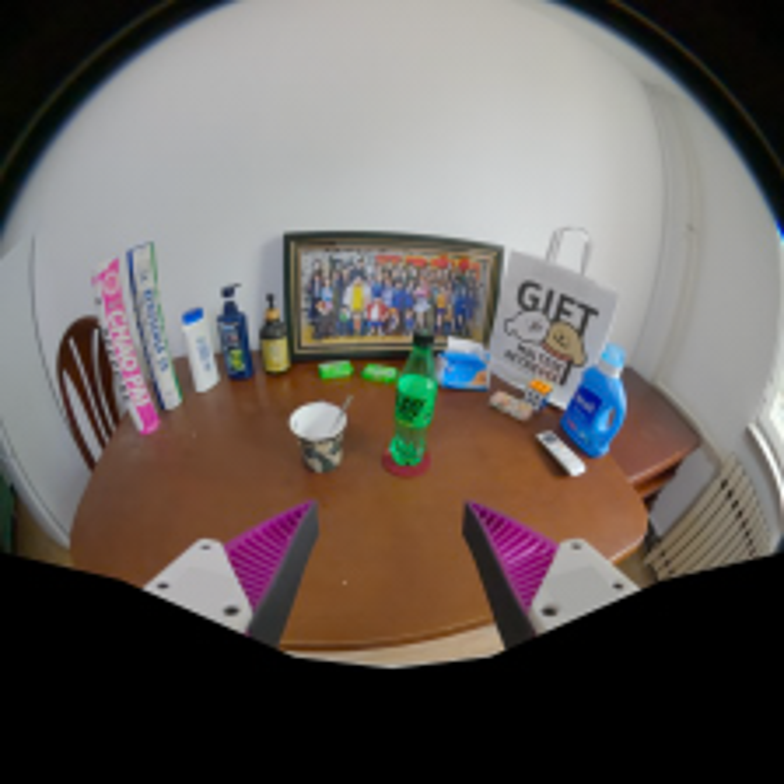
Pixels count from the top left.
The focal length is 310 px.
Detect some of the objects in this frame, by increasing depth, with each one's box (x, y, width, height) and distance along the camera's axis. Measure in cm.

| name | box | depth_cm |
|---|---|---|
| green plastic bottle | [388, 332, 50, 134] | 43.8 |
| paper cup | [290, 402, 56, 70] | 53.4 |
| blue detergent bottle | [560, 343, 66, 115] | 55.6 |
| white remote control | [536, 430, 48, 46] | 59.6 |
| dark blue pump bottle | [217, 284, 39, 98] | 64.5 |
| white shampoo bottle | [182, 308, 38, 84] | 66.0 |
| white gift bag | [490, 228, 126, 182] | 67.5 |
| blue tissue pack | [438, 350, 52, 42] | 75.3 |
| green small box | [360, 364, 39, 18] | 77.4 |
| green small box | [318, 360, 36, 18] | 77.7 |
| framed group photo | [284, 231, 220, 129] | 78.5 |

